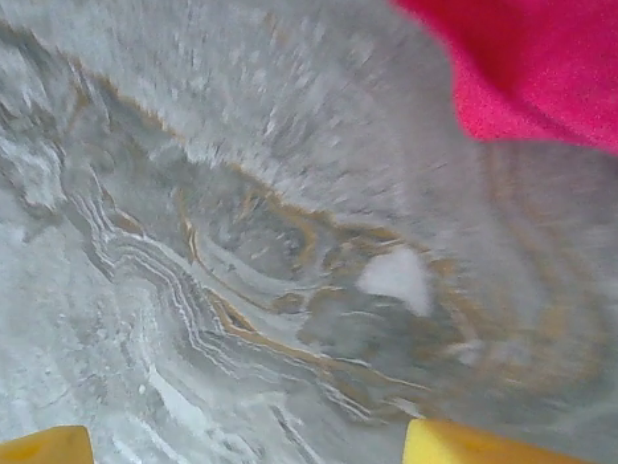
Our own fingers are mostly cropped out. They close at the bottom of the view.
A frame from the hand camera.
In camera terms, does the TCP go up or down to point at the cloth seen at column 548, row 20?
up

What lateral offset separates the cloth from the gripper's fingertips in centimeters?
right 8.7 cm

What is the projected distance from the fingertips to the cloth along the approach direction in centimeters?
about 9.2 cm

